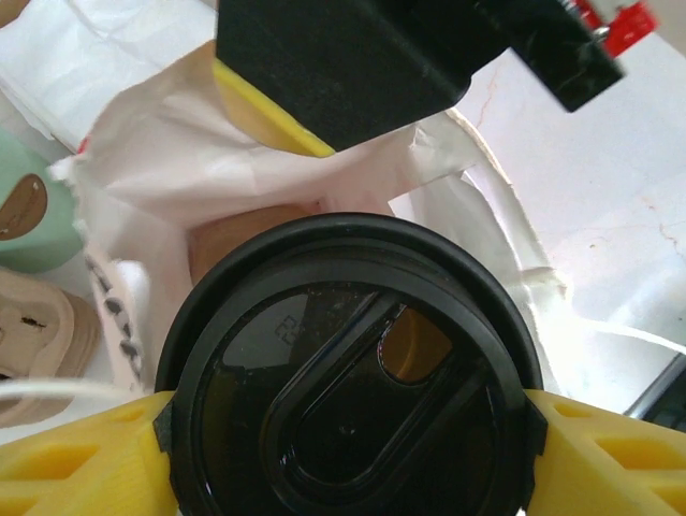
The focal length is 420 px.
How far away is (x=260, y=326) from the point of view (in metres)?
0.08

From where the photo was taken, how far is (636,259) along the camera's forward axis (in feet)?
1.39

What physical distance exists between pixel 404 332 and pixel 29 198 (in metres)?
0.37

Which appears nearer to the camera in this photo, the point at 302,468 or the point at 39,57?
the point at 302,468

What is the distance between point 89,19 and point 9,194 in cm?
22.6

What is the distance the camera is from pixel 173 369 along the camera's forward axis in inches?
3.63

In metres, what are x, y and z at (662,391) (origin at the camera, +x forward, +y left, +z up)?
(0.390, -0.298, -0.125)

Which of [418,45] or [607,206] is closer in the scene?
[418,45]

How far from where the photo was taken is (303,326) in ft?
0.27

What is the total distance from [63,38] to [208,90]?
410 millimetres

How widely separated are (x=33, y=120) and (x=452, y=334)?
1.554 feet

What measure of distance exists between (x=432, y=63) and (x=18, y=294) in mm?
354

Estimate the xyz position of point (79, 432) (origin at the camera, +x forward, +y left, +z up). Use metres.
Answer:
(0.074, 0.046, -0.031)

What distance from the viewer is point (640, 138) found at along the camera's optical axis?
46.0cm

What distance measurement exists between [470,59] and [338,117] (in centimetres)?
3.1

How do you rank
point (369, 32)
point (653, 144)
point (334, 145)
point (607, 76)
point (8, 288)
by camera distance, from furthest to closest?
point (653, 144) > point (8, 288) > point (334, 145) > point (369, 32) > point (607, 76)

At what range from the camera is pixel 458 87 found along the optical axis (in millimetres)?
88

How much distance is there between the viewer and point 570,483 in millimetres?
68

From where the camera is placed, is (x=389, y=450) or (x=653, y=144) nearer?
(x=389, y=450)

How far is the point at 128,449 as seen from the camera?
0.224 feet

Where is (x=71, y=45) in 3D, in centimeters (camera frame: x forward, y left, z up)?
(41.7, 27.1, 21.2)

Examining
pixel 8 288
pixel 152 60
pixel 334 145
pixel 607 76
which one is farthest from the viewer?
pixel 152 60

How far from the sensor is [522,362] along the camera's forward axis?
0.09 metres
